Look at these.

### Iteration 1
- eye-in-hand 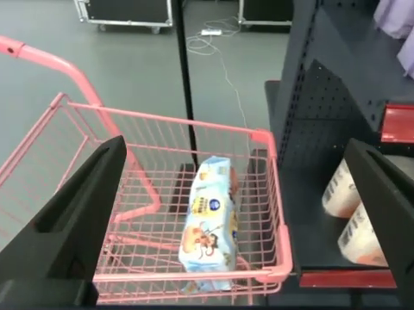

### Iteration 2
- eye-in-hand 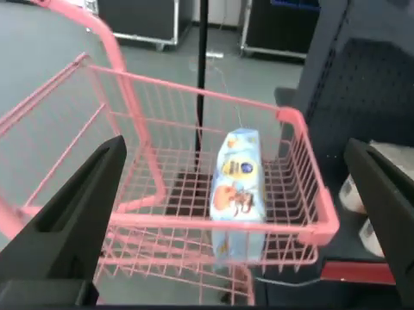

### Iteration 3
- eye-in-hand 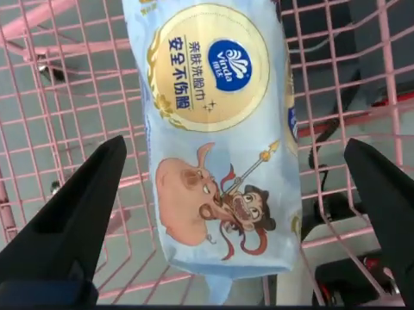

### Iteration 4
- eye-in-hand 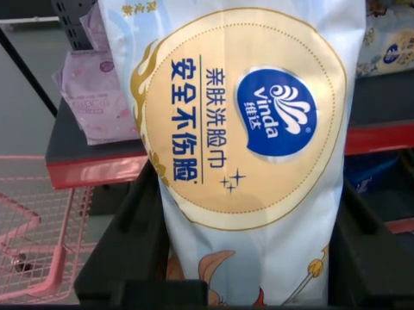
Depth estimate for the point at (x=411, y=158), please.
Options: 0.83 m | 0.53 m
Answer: 0.83 m
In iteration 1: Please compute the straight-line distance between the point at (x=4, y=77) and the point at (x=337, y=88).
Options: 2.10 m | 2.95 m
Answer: 2.10 m
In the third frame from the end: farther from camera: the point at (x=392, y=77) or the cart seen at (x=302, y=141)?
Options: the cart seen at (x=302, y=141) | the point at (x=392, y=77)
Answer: the point at (x=392, y=77)
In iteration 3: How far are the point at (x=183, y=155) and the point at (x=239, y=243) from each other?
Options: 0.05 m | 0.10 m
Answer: 0.05 m
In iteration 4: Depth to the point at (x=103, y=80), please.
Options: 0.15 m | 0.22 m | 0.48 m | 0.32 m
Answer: 0.32 m
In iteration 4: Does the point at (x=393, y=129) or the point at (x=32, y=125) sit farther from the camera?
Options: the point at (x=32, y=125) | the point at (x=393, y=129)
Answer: the point at (x=32, y=125)
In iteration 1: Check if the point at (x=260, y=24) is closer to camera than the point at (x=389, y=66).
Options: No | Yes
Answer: No
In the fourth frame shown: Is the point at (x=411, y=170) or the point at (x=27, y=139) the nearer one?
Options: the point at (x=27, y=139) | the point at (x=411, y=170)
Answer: the point at (x=411, y=170)
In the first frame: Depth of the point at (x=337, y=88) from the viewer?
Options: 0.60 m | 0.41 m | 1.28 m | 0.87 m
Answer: 0.60 m
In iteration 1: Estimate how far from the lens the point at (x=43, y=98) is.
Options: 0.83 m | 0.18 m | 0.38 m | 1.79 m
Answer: 1.79 m
